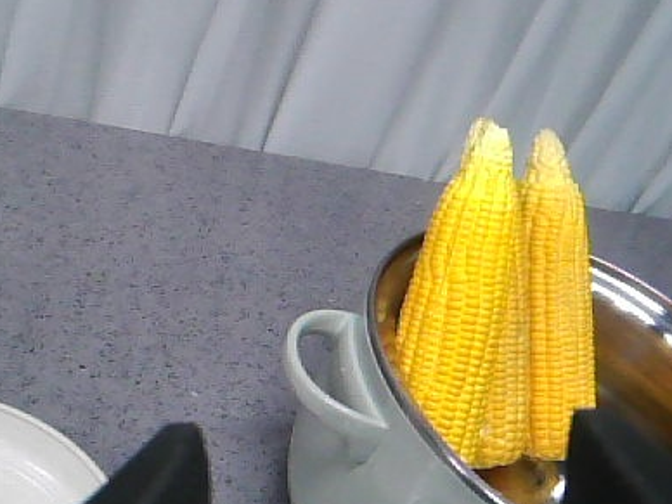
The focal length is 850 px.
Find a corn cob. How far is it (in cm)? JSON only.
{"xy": [452, 310], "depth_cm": 39.7}
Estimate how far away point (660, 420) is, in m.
0.498
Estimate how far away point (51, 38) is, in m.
0.623
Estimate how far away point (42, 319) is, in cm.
49.2
